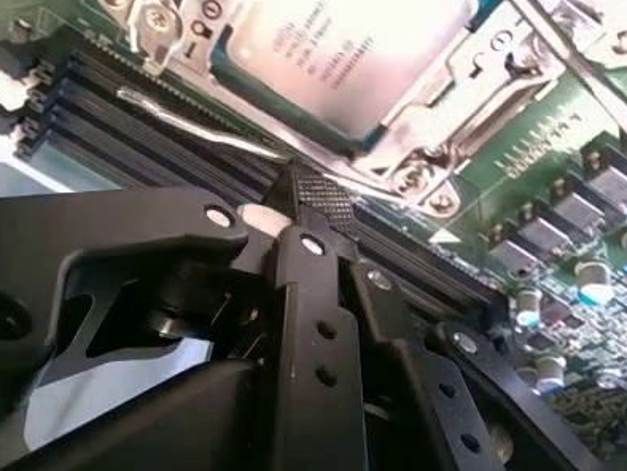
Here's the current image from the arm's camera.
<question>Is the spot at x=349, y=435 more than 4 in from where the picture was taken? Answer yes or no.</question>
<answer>No</answer>
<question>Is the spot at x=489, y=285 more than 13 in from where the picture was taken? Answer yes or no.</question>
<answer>No</answer>
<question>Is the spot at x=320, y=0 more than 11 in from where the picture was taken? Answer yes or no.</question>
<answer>No</answer>
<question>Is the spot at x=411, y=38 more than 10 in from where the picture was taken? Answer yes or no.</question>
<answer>No</answer>
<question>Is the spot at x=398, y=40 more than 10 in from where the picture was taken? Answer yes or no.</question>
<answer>No</answer>
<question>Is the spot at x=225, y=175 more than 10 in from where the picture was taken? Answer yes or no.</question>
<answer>No</answer>
